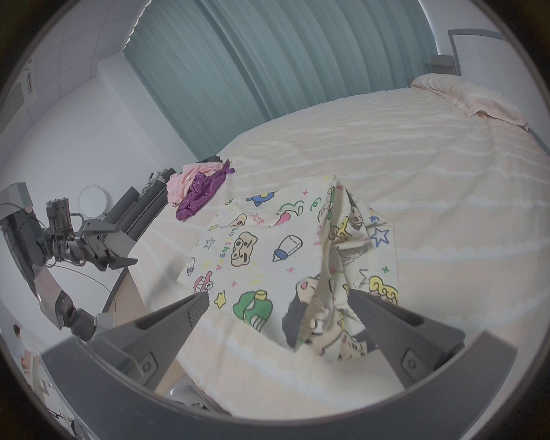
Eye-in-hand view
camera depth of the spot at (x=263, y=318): 11.4 centimeters
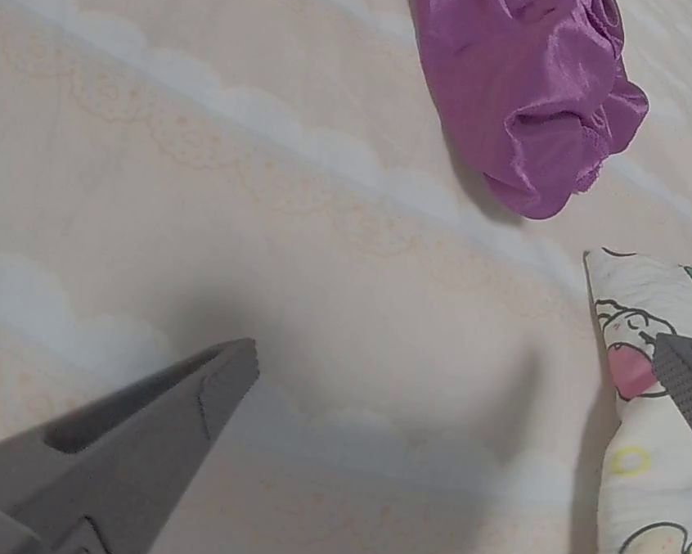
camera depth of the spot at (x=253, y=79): 13.0 centimeters
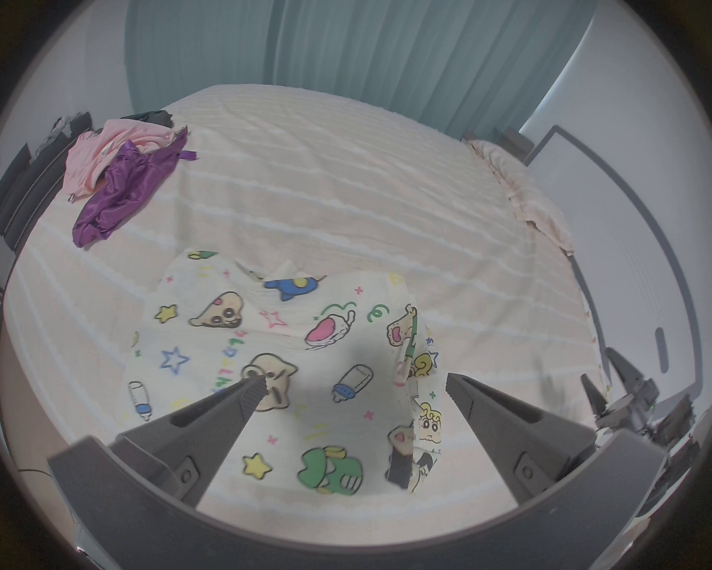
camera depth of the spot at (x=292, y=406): 12.8 centimeters
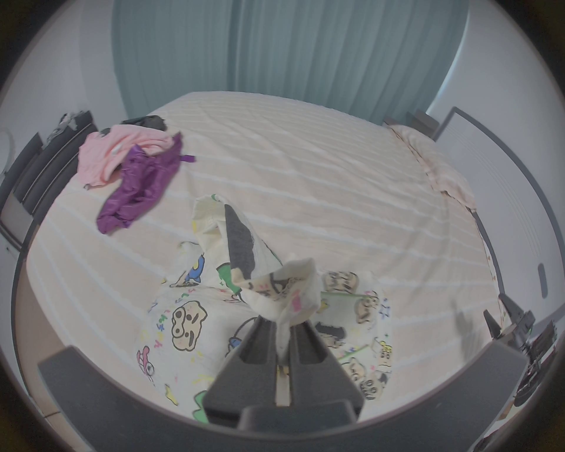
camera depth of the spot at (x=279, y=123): 54.6 centimeters
